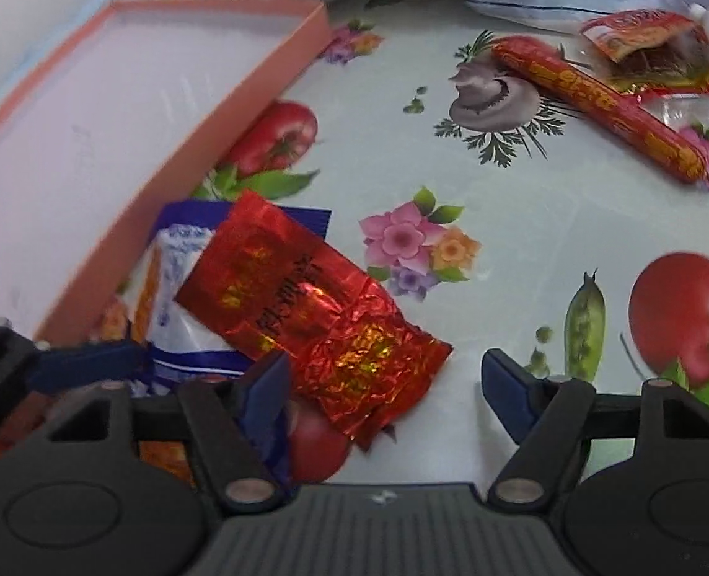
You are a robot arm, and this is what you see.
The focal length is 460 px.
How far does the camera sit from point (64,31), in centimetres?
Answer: 49.0 cm
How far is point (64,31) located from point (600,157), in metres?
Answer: 0.692 m
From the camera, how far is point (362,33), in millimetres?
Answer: 305 mm
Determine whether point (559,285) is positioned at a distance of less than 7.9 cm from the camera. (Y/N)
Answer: N
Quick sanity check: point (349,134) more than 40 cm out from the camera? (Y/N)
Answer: N
